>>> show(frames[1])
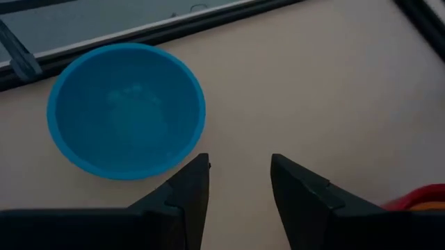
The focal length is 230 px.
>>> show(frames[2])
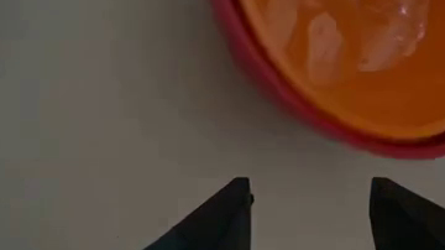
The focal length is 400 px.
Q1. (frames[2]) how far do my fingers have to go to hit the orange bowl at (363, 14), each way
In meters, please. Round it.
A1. 0.05 to the right, then 0.03 up, then 0.23 forward

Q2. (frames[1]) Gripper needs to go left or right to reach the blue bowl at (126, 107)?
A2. left

